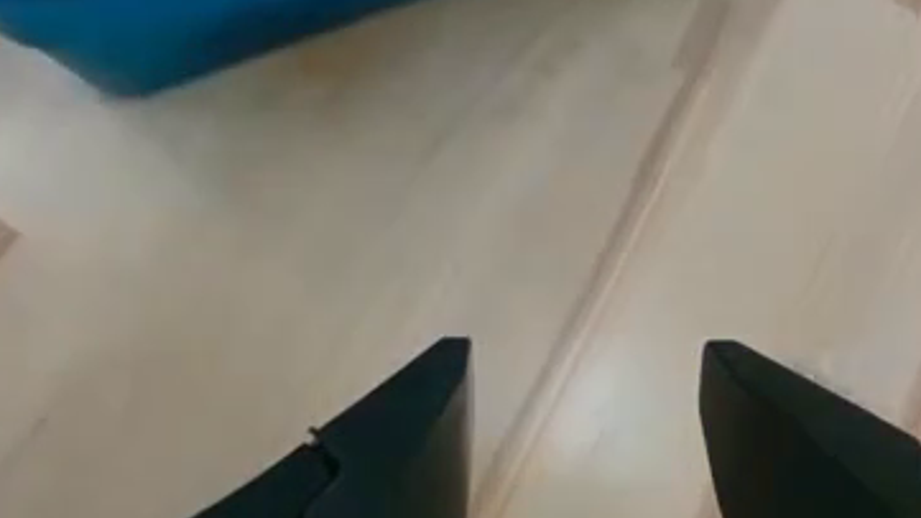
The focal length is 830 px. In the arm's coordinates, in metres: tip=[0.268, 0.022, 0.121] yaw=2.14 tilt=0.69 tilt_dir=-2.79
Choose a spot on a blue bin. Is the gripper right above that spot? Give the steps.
Blue bin: pixel (154, 21)
Going straight down, the gripper lands at: (476, 440)
Offset right in the picture ≈ -0.083 m
Offset up in the picture ≈ 0.091 m
Picture right, in the arm's axes = (cos(yaw), sin(yaw)) = (cos(2.14), sin(2.14)) = (-0.539, 0.842)
Picture up, in the arm's axes = (-sin(yaw), cos(yaw)) = (-0.842, -0.539)
Move = offset right × picture right + offset up × picture up = -0.083 × (-0.539, 0.842) + 0.091 × (-0.842, -0.539) = (-0.032, -0.119) m
New position = tip + move = (0.268, 0.022) + (-0.032, -0.119) = (0.236, -0.097) m
Length of the move = √((-0.032)² + (-0.119)²) = 0.123 m
Lined up (within 0.02 m)? 0.123 ≥ 0.02, so no
